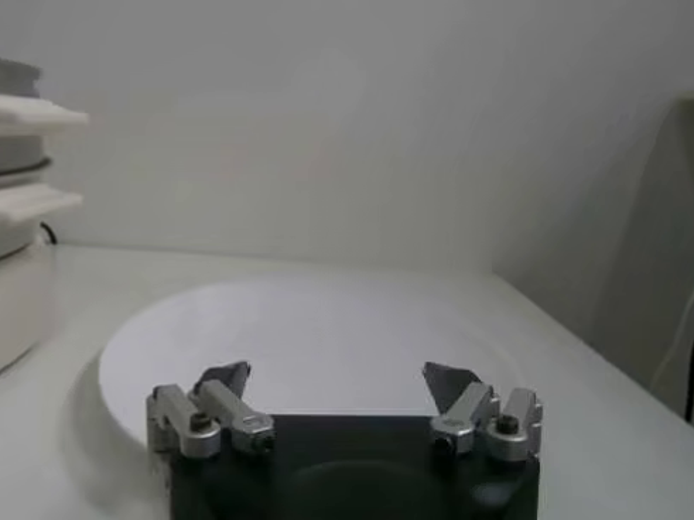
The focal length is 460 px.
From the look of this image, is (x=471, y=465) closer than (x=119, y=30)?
Yes

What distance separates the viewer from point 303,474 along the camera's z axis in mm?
132

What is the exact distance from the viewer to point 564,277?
0.72 metres

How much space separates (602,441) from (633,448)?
2.0cm

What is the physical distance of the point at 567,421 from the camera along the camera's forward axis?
1.187 feet

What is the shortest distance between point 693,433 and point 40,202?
1.657 ft

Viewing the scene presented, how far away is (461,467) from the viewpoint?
0.14 meters

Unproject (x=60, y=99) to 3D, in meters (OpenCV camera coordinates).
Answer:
(-0.375, -0.209, 0.577)

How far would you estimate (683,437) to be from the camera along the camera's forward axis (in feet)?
1.18

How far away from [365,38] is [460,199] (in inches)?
9.89

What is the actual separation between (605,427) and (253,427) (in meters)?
0.32

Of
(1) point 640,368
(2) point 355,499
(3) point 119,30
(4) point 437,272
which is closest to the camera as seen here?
(2) point 355,499

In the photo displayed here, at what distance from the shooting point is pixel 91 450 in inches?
10.71

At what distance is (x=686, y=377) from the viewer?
56.4 cm

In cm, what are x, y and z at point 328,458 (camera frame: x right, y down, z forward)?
(-0.6, 6.0, 14.0)

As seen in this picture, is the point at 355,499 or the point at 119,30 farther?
the point at 119,30

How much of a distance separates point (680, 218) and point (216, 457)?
787 millimetres

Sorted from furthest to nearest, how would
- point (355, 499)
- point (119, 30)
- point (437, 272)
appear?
point (437, 272), point (119, 30), point (355, 499)

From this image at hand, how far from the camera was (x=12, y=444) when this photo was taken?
0.876 feet

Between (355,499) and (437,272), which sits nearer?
(355,499)

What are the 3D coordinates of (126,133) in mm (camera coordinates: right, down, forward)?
(-294, -168, 596)

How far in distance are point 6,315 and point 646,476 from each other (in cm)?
45.2

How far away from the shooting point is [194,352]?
376 millimetres
